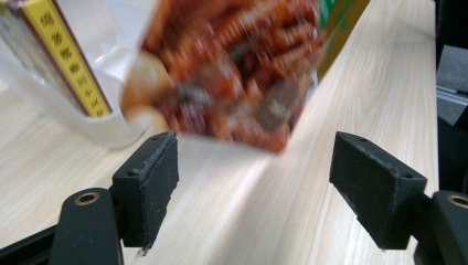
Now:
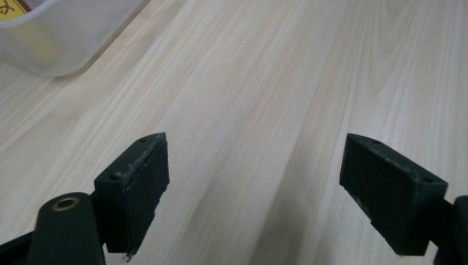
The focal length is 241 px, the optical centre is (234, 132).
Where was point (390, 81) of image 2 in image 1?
hidden
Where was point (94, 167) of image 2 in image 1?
hidden
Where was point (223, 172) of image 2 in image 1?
[232, 231]
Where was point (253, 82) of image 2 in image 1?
[257, 161]
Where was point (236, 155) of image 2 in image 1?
[242, 217]
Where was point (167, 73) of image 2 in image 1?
[193, 149]
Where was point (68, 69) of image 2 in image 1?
[123, 143]
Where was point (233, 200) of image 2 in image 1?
[238, 253]
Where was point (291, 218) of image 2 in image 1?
out of view
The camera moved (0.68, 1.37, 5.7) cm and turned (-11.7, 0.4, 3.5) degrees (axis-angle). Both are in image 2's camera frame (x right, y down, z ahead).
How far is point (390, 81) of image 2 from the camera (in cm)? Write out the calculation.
In image 1: hidden, so can't triangulate
Depth ≈ 16.1 cm
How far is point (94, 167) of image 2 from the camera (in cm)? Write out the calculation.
In image 1: hidden, so can't triangulate
Depth ≈ 13.6 cm
